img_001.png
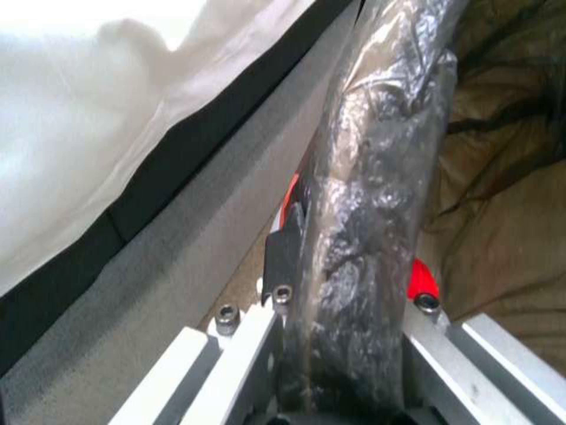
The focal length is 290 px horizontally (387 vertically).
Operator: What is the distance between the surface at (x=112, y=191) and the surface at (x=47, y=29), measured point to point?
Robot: 9.2 cm
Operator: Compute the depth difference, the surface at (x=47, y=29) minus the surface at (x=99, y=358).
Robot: -15.6 cm
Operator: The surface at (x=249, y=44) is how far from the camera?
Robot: 25.5 cm
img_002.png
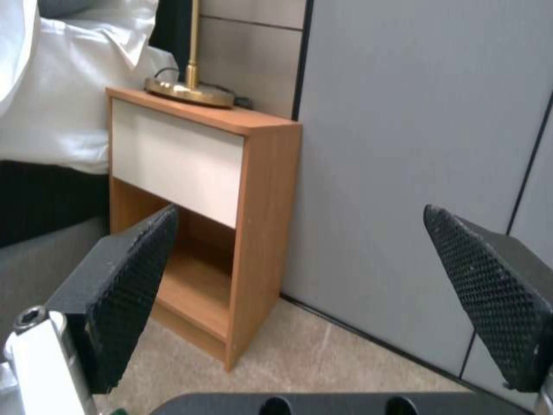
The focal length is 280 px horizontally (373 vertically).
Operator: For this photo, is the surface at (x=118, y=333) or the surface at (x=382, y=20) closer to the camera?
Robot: The surface at (x=118, y=333)
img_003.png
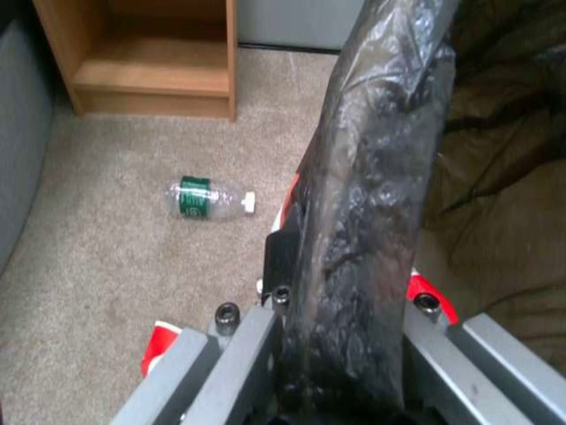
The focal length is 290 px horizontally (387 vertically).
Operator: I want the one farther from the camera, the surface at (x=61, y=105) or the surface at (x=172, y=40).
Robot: The surface at (x=172, y=40)
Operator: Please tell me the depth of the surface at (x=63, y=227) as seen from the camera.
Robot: 54.5 cm
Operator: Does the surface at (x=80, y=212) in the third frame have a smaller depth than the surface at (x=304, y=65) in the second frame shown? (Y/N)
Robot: Y
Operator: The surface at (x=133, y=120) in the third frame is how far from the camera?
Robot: 70.6 cm
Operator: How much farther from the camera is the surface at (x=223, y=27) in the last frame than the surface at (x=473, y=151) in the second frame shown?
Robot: 19.5 cm
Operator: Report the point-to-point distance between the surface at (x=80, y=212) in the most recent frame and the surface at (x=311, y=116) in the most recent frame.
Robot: 58.1 cm
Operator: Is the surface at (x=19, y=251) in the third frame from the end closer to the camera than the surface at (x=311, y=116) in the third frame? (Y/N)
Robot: Y
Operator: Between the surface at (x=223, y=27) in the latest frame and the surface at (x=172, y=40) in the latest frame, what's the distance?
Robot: 15.8 cm
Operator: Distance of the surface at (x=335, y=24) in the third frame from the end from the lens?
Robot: 55.3 cm
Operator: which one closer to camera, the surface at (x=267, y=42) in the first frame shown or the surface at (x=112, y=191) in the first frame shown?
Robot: The surface at (x=112, y=191) in the first frame shown
